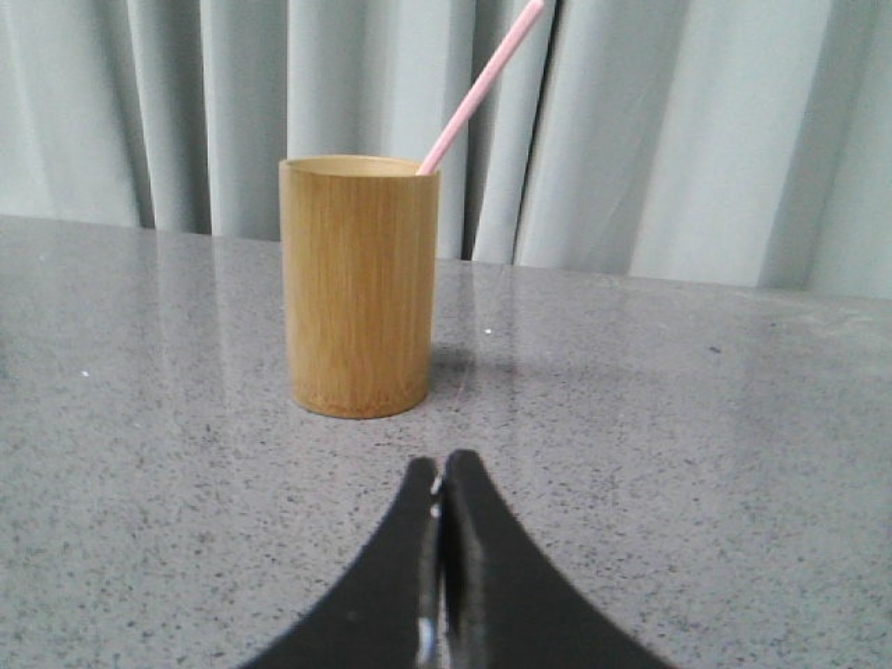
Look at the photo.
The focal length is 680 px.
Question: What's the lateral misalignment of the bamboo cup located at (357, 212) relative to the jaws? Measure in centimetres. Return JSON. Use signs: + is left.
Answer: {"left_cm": 4.4}

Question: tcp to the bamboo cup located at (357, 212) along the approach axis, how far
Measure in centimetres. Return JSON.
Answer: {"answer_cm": 22.0}

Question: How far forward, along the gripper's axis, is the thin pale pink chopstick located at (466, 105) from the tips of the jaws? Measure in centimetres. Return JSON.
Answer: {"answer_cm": 25.3}

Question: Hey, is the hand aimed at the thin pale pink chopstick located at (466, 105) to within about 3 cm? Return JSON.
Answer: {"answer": false}

